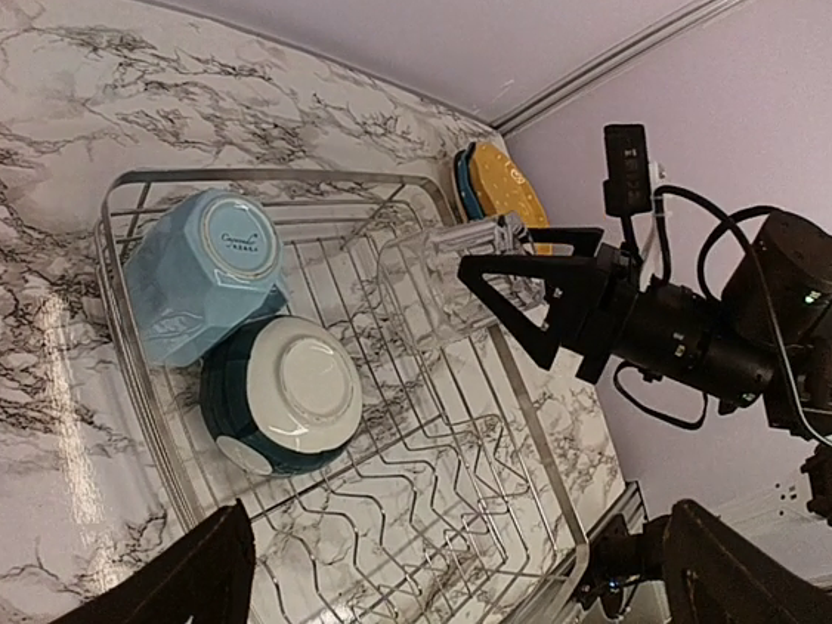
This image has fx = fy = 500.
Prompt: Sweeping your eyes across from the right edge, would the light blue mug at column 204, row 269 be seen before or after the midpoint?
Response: after

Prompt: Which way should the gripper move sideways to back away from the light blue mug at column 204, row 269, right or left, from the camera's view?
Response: right

